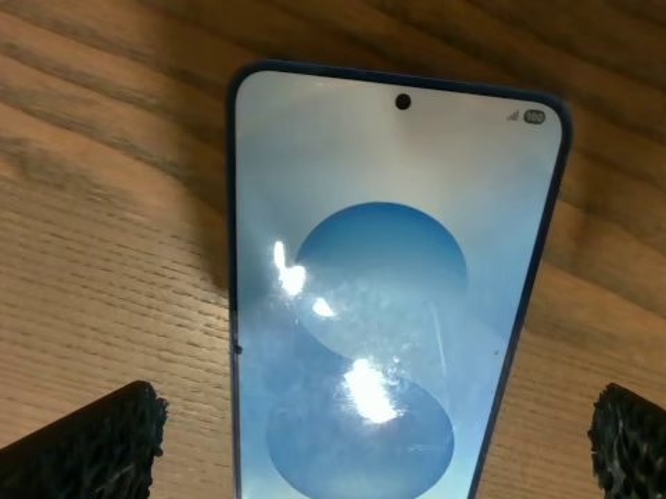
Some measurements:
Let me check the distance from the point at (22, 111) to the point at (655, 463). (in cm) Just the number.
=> 14.9
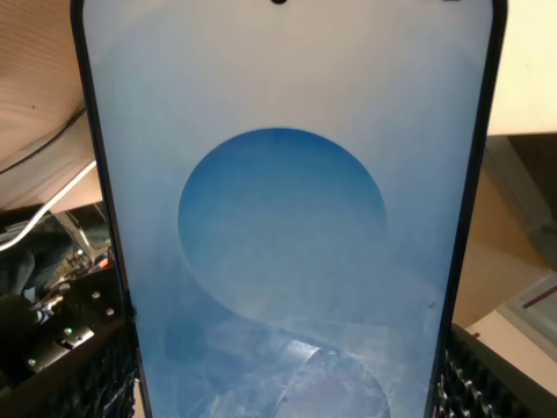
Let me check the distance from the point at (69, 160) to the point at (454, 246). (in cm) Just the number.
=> 54.0
